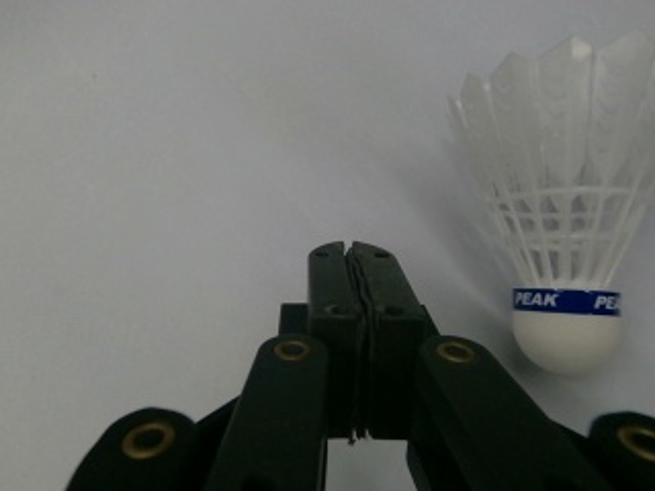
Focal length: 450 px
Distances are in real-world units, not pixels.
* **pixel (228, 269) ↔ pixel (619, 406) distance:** 12.1 centimeters
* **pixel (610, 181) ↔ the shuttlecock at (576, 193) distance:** 0.8 centimeters
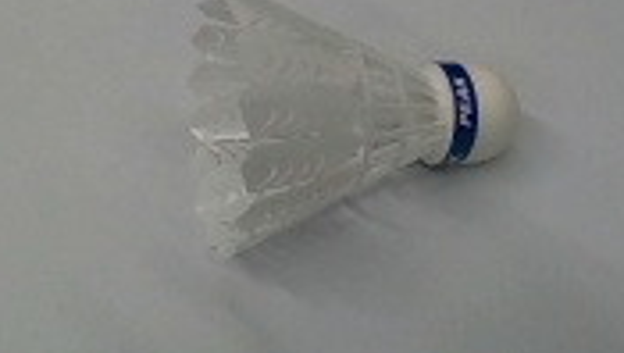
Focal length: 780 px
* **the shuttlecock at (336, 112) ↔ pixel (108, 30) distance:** 10.1 centimeters
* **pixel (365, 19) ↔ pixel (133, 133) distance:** 7.8 centimeters
